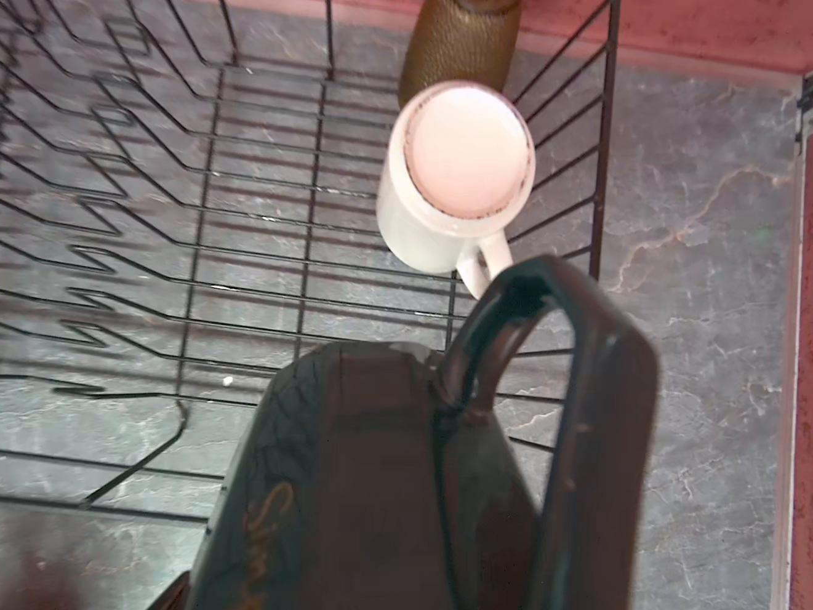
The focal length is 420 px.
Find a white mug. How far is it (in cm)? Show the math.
Position in the image: (460, 165)
Edge pixels: (384, 166), (524, 203)
Apparent size = √((524 − 384)² + (203 − 166)²) = 145 px
Real size ≈ 8.0 cm
Depth = focal length × real size / apparent size = 420 × 8.0 / 145 = 23.2 cm
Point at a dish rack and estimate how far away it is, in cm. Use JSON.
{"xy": [82, 186], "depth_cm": 31.3}
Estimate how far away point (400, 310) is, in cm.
32.2
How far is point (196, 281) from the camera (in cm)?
29.0
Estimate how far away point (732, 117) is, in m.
0.350
